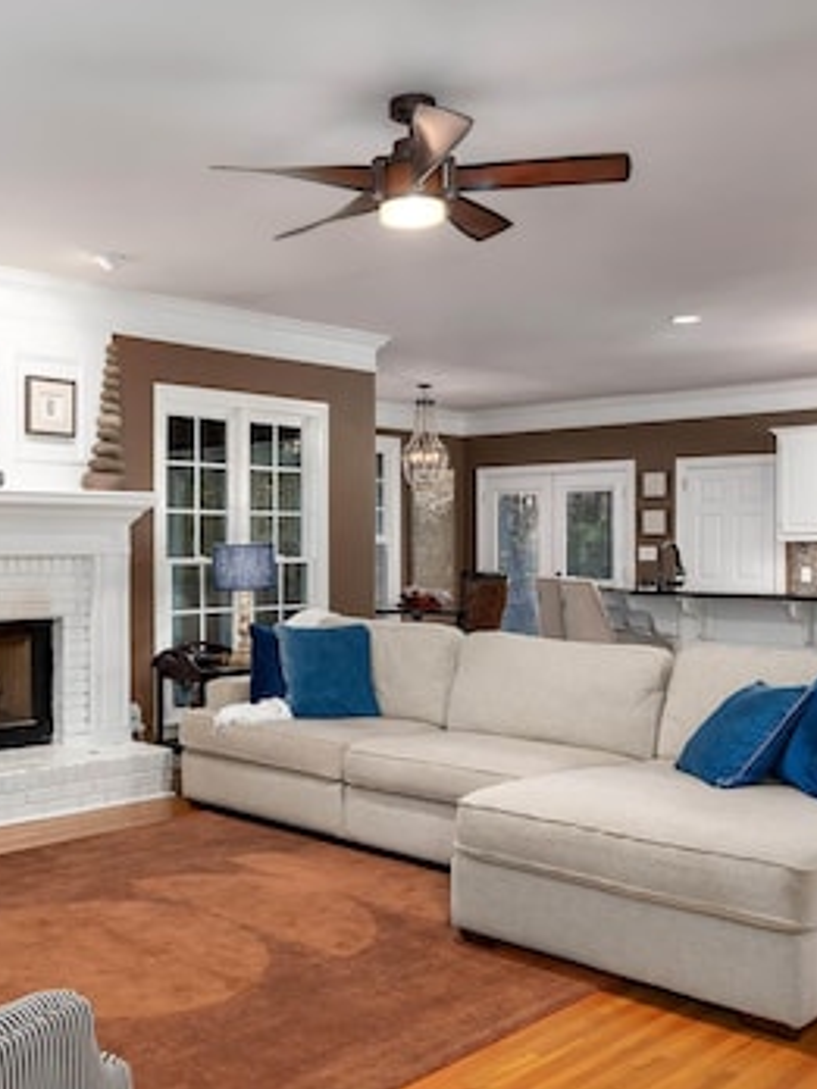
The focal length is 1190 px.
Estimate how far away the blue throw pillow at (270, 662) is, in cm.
583.2
